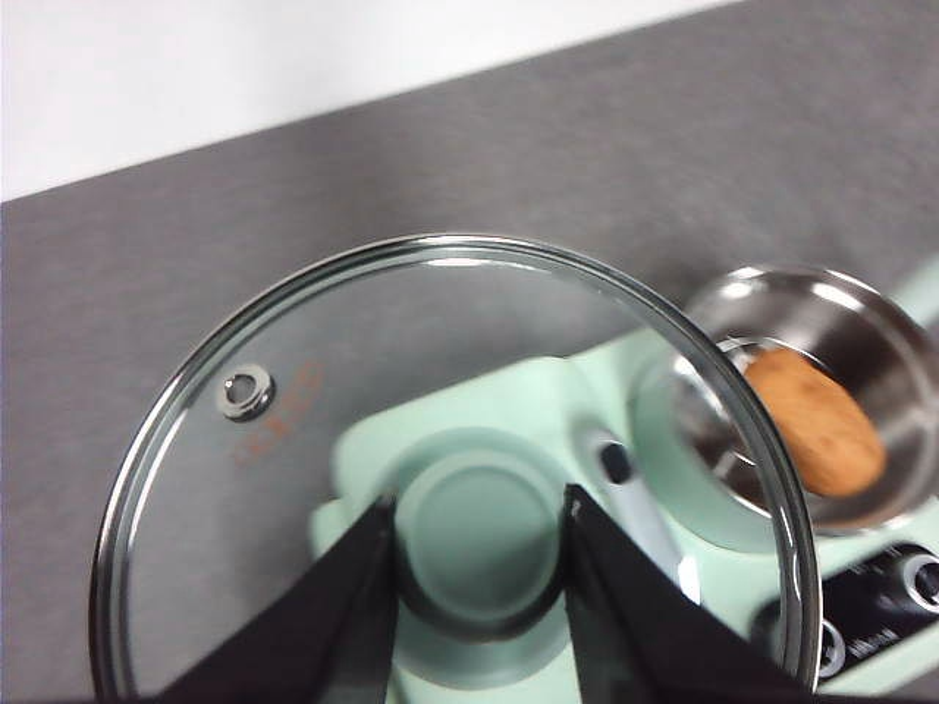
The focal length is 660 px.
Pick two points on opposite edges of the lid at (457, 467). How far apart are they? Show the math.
Physical size ≈ 15.4 cm
Edge pixels: (122, 467), (791, 467)
Size in the image = 791 − 122 = 669 px
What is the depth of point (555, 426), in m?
0.36
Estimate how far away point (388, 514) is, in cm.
11.1
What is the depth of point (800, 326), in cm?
39.8
